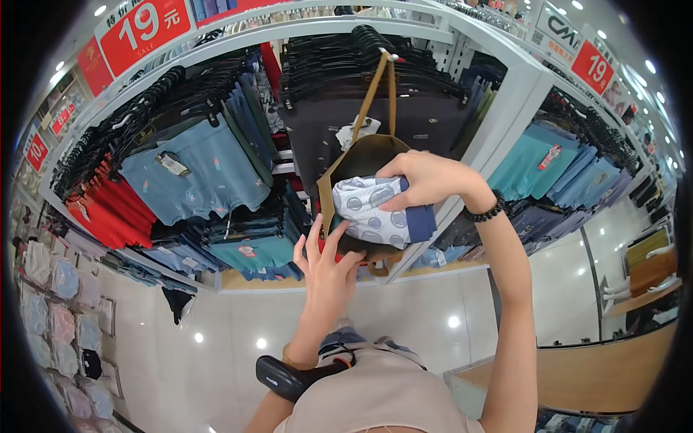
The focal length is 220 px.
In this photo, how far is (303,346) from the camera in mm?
300

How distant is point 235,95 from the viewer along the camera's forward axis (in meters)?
0.303

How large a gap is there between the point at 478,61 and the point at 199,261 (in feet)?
3.824

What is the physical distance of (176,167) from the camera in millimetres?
307

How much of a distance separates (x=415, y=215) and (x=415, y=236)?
1.32 inches

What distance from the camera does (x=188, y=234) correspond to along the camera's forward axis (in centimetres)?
61.7

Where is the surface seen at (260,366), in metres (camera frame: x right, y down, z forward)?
(-0.146, 0.227, 0.289)

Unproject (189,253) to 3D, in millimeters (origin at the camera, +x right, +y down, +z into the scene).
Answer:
(-583, 97, 652)

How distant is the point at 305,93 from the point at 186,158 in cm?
24.1

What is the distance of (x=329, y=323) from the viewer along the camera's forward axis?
0.956 ft

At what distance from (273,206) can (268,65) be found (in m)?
0.420

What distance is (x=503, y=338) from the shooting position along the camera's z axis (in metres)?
0.228

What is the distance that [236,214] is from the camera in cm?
64.5

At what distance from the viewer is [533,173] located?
418 millimetres

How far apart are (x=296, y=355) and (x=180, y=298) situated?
1.570 metres

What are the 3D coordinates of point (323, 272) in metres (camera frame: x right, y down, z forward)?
(-0.035, 0.058, 0.279)

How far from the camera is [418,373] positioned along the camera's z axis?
277 mm

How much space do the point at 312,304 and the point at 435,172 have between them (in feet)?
0.746
